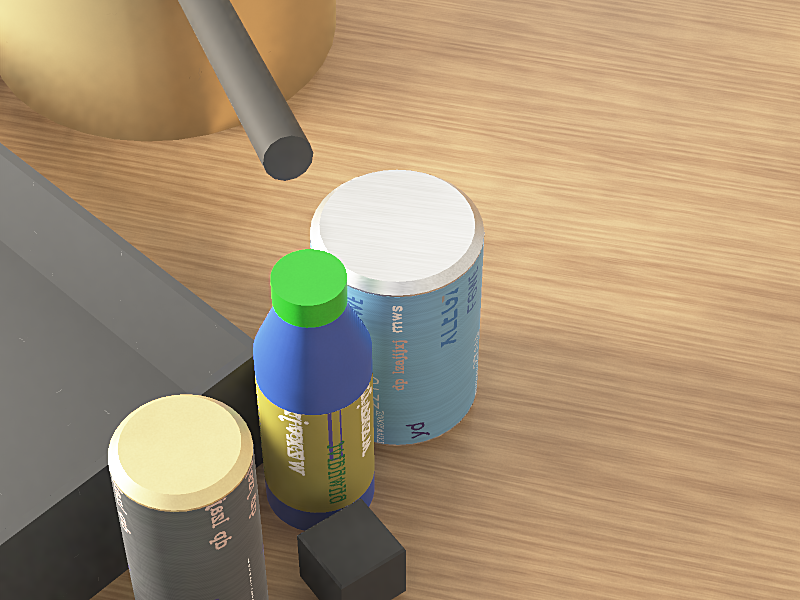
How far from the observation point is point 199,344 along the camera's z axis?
0.809 meters

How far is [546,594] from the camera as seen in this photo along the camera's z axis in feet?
2.561

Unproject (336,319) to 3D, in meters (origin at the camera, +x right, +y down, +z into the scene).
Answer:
(-0.025, 0.008, 0.720)

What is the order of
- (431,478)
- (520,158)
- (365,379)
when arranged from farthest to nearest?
1. (520,158)
2. (431,478)
3. (365,379)

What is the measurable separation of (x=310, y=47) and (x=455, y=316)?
0.261 metres

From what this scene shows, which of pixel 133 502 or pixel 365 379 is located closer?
pixel 133 502

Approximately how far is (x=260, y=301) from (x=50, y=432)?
0.123m

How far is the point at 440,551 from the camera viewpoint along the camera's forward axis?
0.795 metres

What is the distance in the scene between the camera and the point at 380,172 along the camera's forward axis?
0.795 metres

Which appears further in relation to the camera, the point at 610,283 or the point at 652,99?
the point at 652,99

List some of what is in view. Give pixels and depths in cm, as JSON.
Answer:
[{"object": "block", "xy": [352, 557], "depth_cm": 75.4}]

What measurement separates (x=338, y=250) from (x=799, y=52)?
372 mm

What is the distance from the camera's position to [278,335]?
72.4cm

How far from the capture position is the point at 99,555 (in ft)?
2.512

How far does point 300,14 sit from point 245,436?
1.144 feet

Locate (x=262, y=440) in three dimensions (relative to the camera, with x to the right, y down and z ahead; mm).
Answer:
(-59, 60, 779)

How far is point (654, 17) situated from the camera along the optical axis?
1035mm

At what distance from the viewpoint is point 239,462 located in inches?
26.06
